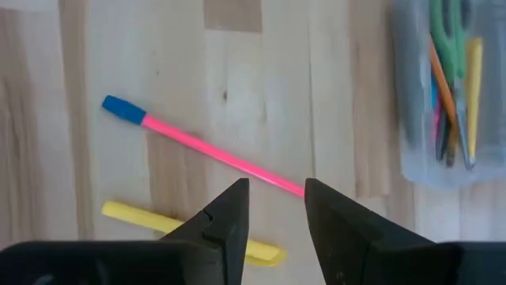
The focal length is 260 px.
In the image from the wrist camera, what shift lines the gripper up on the green scissors at (x=443, y=22)? -> Right by 17.3 cm and up by 8.0 cm
By how much, and which way, is the pink marker at (x=120, y=107) off to the side of the gripper? -> Left by 9.5 cm
Find the depth of the yellow pen at (x=264, y=254). -> 20.1 cm
Would the hand remain short of the green scissors at (x=443, y=22) following a 8 cm forward move along its axis? Return a boolean. -> True
To get the tool pointing straight at the yellow pen at (x=264, y=254), which way do I go and by how much? -> Left by 0.3 cm and down by 9.6 cm
